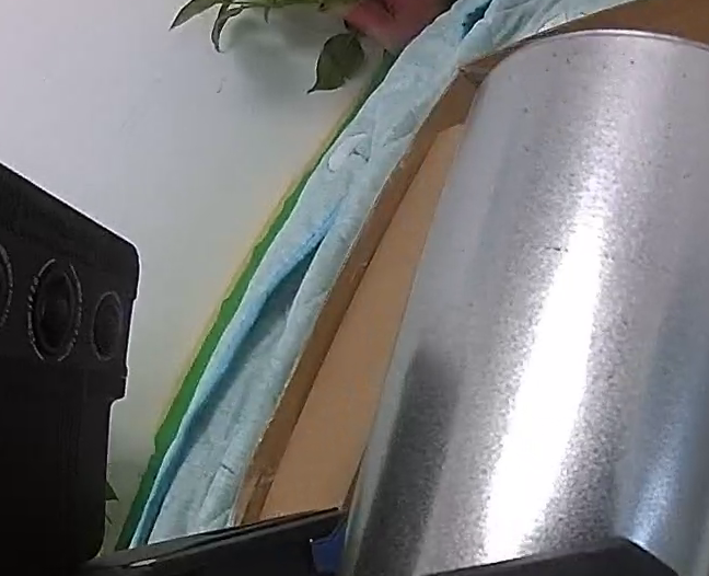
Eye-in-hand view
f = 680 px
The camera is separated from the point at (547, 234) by 10.5 cm.
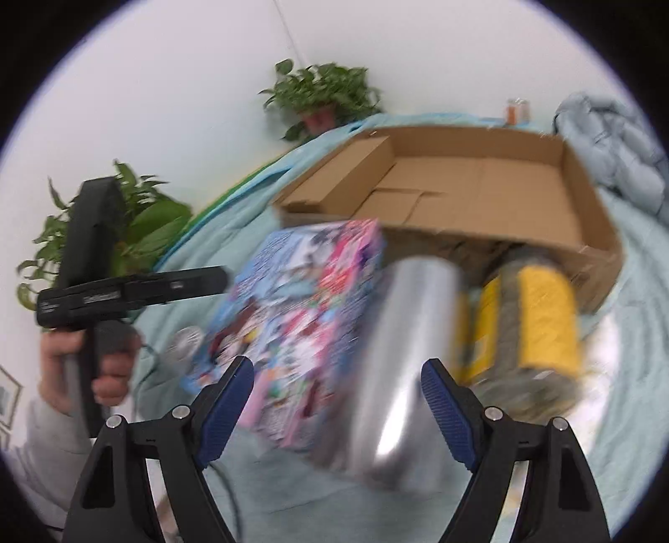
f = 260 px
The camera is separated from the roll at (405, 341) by 15.1 cm.
